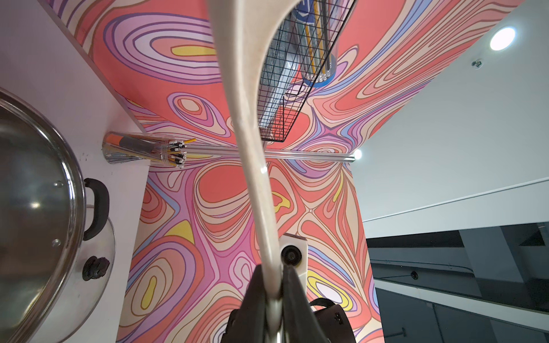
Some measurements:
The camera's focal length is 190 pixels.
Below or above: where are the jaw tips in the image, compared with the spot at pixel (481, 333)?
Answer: above
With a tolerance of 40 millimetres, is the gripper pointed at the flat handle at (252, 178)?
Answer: nope
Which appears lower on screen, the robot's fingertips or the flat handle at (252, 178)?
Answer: the robot's fingertips
